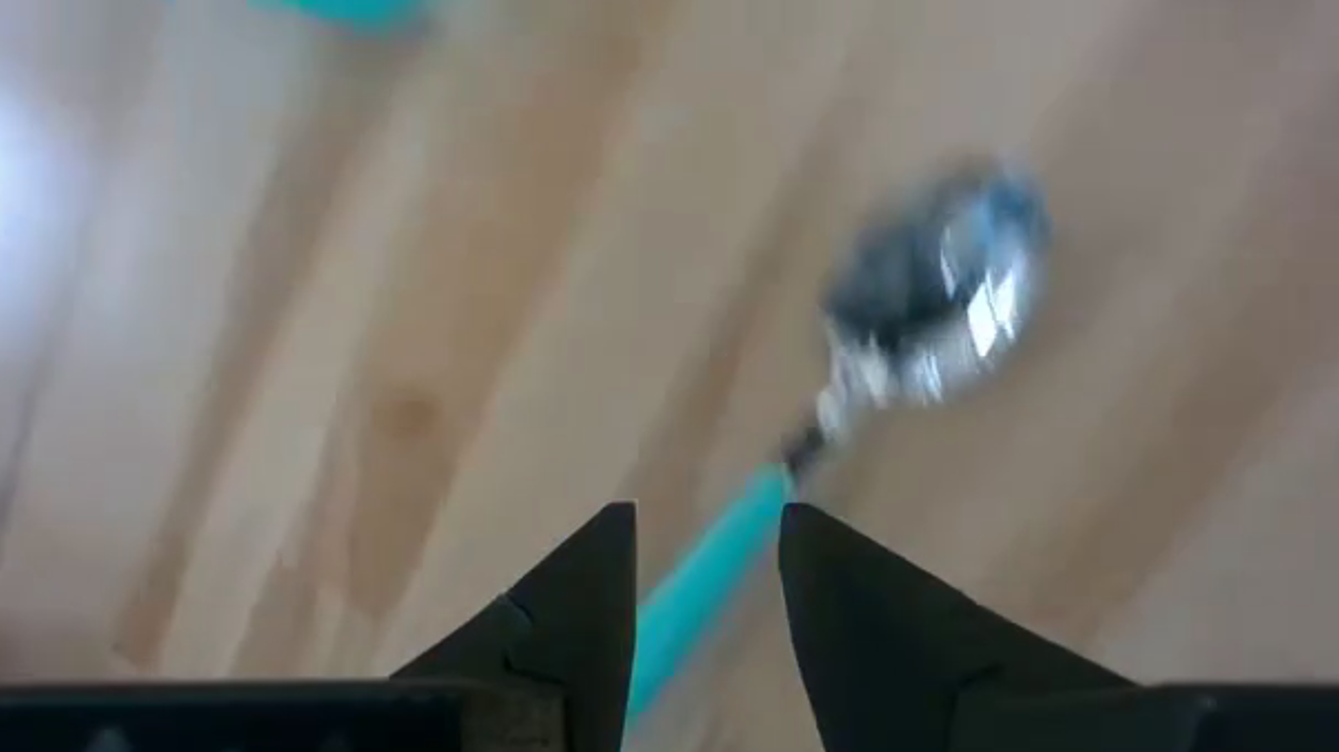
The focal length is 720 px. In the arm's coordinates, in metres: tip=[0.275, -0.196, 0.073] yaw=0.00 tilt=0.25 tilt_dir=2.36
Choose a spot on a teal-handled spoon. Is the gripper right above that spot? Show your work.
Teal-handled spoon: pixel (919, 301)
Going straight down, the gripper lands at: (740, 423)
Gap right in the picture: about 0.044 m
Gap up in the picture: about 0.033 m
Picture right, in the arm's axes = (cos(yaw), sin(yaw)) = (cos(0.00), sin(0.00)) = (1.000, 0.000)
Picture up, in the arm's axes = (-sin(yaw), cos(yaw)) = (0.000, 1.000)
Move = gap right * picture right + gap up * picture up = 0.044 * (1.000, 0.000) + 0.033 * (0.000, 1.000) = (0.044, 0.033) m
New position = tip + move = (0.275, -0.196) + (0.044, 0.033) = (0.319, -0.163) m
Distance to move = sqrt(0.044^2 + 0.033^2) = 0.055 m
Lined up (within 0.02 m)? 0.055 >= 0.02, so no
